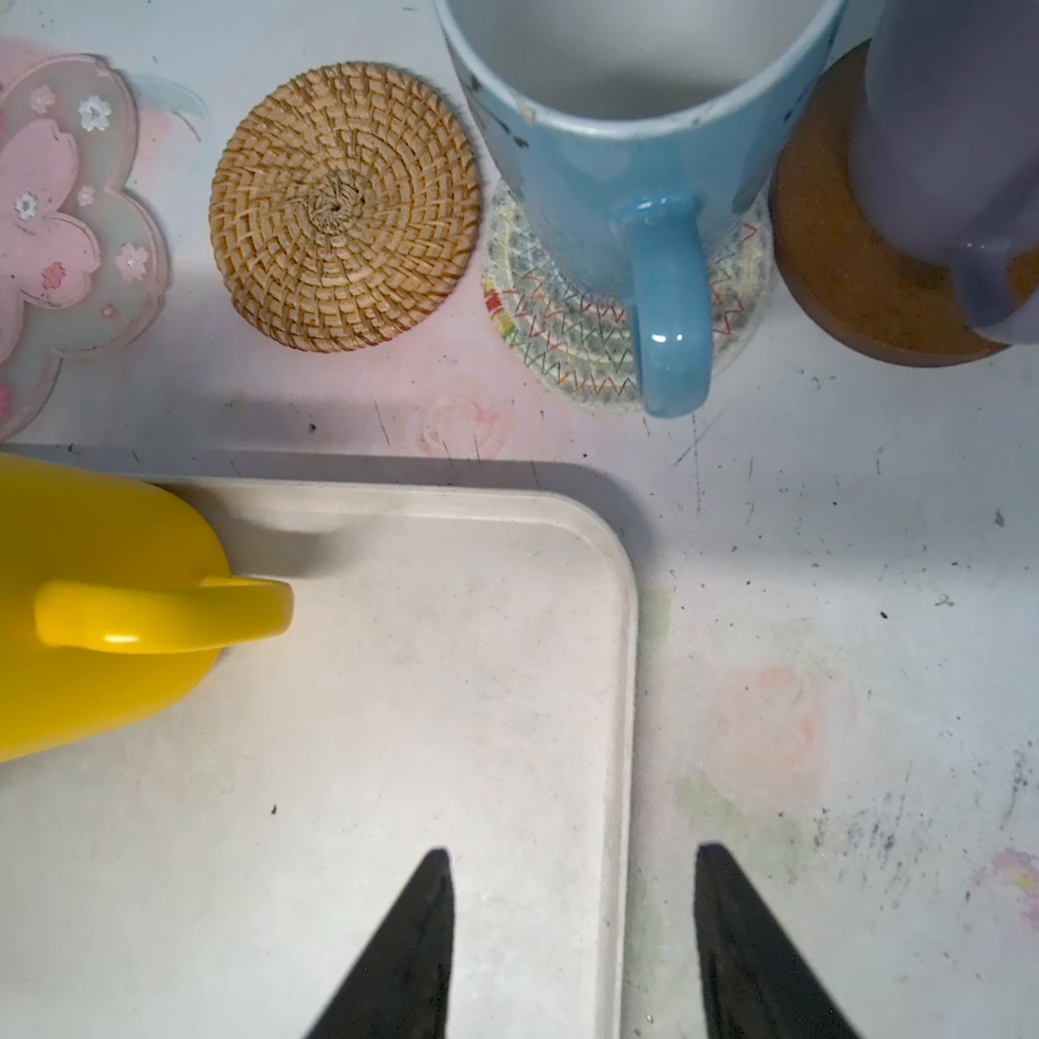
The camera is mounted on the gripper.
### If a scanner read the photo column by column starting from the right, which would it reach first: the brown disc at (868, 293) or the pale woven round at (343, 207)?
The brown disc.

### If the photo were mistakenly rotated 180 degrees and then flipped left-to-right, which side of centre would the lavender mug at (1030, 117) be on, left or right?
Right.

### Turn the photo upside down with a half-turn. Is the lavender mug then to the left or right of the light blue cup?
Left.

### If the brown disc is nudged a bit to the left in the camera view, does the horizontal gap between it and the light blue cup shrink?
Yes.

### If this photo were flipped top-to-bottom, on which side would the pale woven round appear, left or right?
Left.

